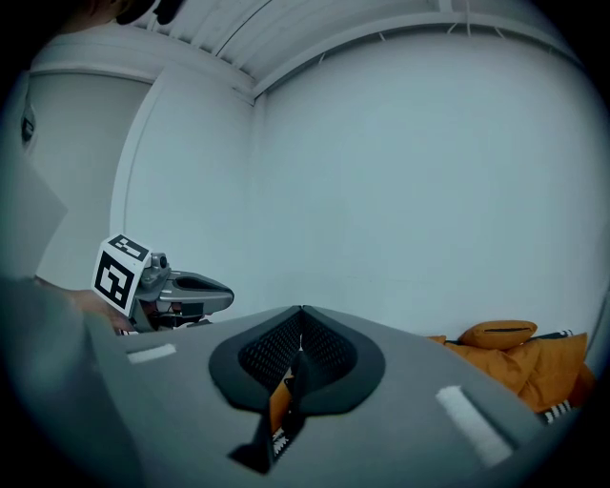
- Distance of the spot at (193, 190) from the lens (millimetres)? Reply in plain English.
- Seen from the camera, the spot at (193, 190) lies at a depth of 869 mm.
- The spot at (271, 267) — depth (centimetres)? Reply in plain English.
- Seen from the camera, the spot at (271, 267) lies at a depth of 110.7 cm.
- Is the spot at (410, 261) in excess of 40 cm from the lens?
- Yes.
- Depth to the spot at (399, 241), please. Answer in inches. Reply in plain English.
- From the viewpoint of this photo, the spot at (399, 241) is 24.7 in away.
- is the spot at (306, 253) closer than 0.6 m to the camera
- No.
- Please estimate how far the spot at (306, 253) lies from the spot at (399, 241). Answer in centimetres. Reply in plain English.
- The actual distance between the spot at (306, 253) and the spot at (399, 241) is close to 55.2 cm.
